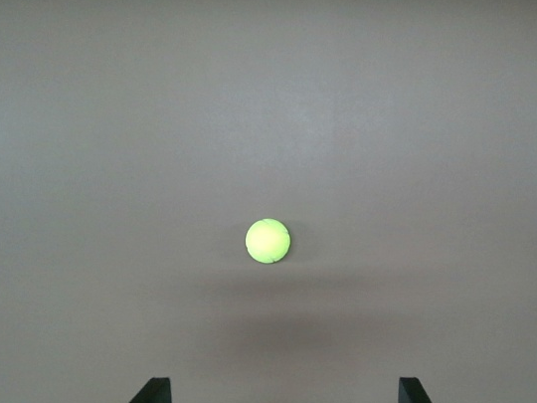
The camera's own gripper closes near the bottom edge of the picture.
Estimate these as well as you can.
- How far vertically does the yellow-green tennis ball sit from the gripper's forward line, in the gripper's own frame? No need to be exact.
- Up: 3 cm.
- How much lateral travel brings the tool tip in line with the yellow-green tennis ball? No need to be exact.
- Left: 5 cm.
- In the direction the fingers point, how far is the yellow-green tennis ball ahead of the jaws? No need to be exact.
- ~40 cm.
